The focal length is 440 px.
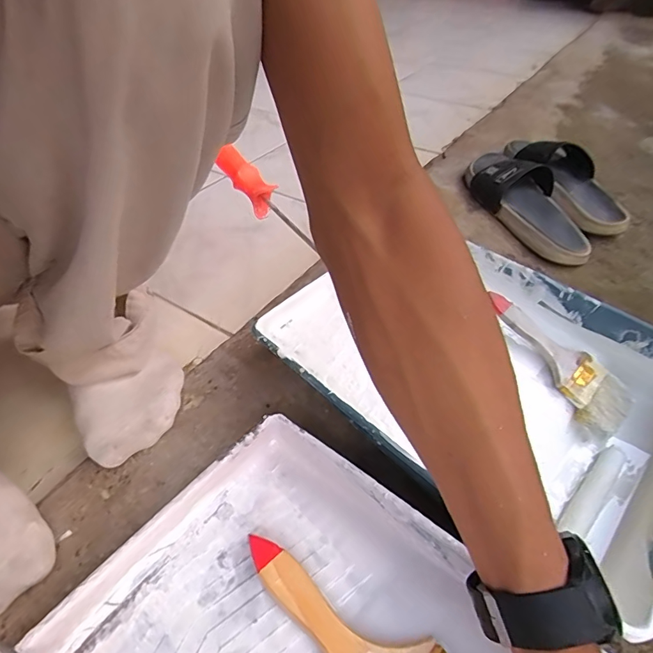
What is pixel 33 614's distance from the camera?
11.69 inches

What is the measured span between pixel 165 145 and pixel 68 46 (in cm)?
5.1

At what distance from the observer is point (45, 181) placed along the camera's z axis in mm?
213

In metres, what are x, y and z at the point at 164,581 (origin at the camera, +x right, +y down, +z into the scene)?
(-0.112, 0.177, 0.302)

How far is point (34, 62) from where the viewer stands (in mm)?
148

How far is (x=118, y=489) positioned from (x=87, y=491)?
24mm

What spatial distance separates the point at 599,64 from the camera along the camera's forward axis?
1.391m

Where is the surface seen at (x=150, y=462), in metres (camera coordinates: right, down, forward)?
(-0.151, 0.117, 0.375)

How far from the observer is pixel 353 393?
1.313ft

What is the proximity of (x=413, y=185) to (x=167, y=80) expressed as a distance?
0.386ft

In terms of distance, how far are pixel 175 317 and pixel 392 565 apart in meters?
0.363

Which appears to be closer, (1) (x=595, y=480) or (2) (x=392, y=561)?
(2) (x=392, y=561)

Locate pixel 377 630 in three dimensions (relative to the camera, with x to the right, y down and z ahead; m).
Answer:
(0.033, 0.200, 0.285)

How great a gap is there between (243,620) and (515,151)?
80.8cm

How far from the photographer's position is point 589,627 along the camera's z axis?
20.0cm

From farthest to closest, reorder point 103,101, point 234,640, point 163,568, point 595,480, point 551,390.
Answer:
point 551,390
point 595,480
point 163,568
point 234,640
point 103,101

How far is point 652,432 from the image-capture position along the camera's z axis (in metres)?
0.429

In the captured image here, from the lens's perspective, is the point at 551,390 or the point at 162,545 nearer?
the point at 162,545

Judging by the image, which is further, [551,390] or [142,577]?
[551,390]

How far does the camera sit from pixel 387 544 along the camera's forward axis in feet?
1.061

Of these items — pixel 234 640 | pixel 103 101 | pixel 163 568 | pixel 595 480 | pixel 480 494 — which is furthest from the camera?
pixel 595 480

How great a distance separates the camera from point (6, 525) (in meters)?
0.312

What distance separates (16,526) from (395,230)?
1.097 ft
